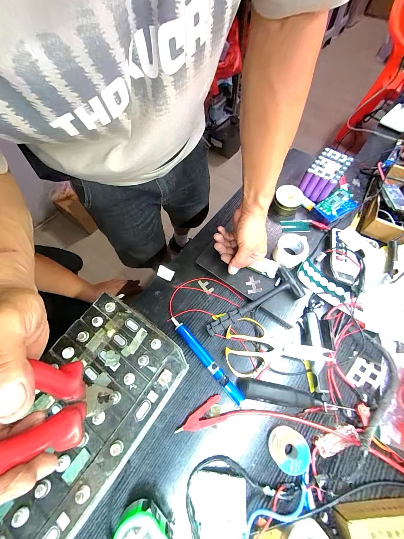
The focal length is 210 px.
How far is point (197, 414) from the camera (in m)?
0.348
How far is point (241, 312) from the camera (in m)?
0.398
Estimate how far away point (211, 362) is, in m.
0.382
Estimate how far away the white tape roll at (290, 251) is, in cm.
45.5
